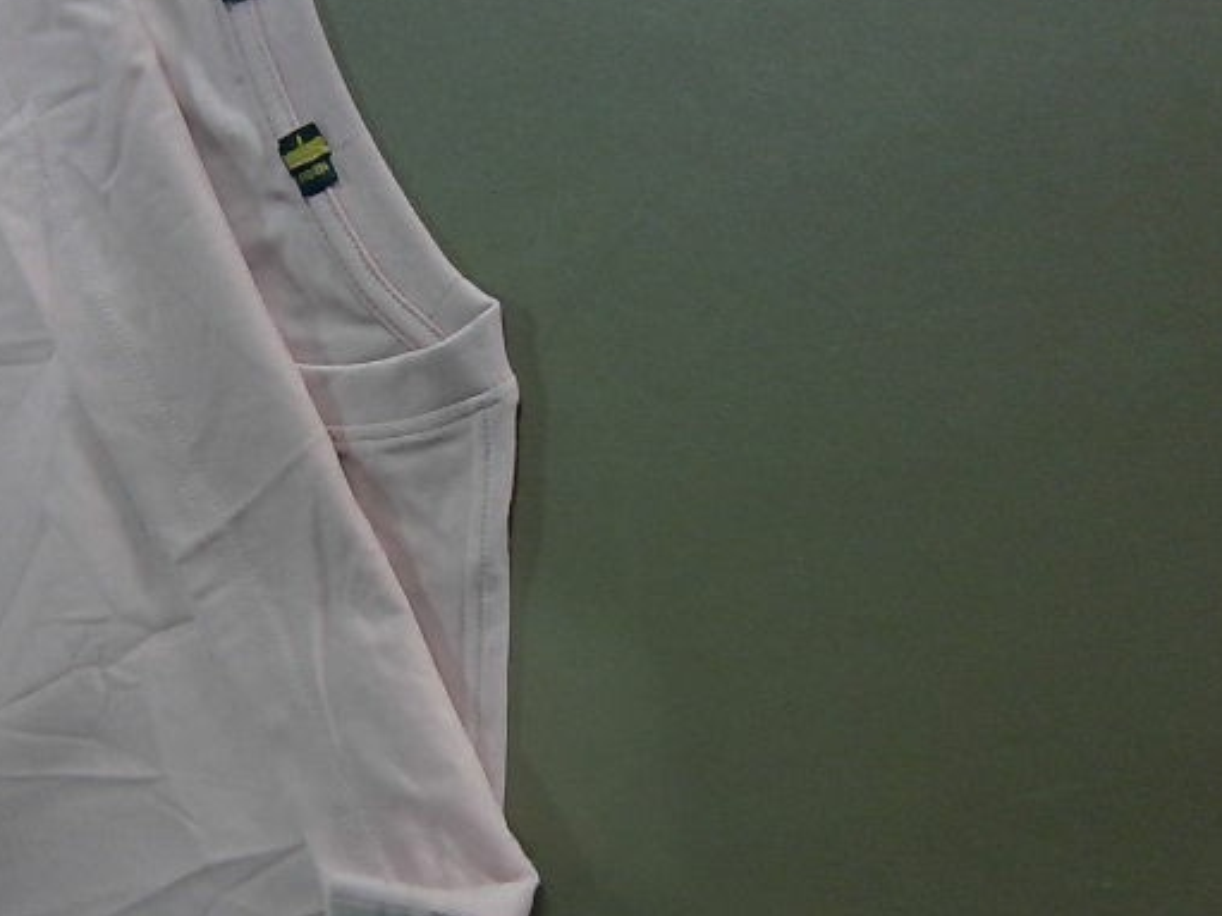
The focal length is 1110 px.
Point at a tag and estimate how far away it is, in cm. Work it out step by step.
Location: (302, 149)
Endpoints: (294, 133), (325, 187)
Apparent size = √((325 − 294)² + (187 − 133)²) = 62 px
True size ≈ 1.7 cm
Distance = focal length × true size / apparent size = 1110 × 1.7 / 62 = 30.4 cm
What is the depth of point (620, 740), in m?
0.28
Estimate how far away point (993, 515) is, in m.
0.26
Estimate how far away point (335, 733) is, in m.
0.30
